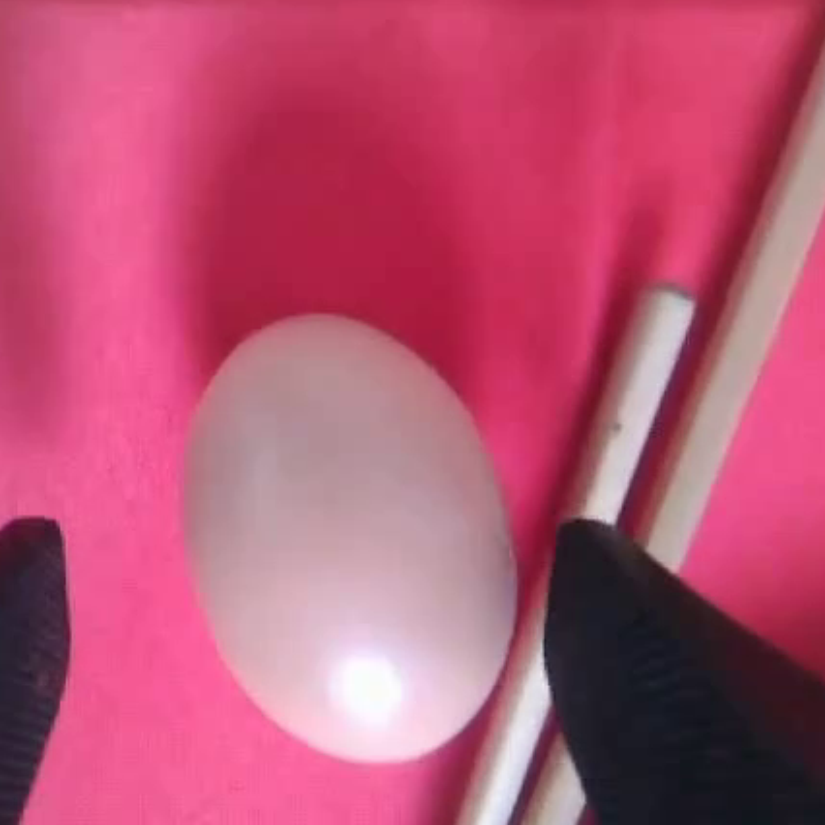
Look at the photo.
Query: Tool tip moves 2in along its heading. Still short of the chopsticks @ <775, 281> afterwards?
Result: no
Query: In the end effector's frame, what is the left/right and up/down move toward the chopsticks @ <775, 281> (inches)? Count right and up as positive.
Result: 2.5, 1.3
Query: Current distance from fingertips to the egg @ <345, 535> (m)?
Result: 0.013
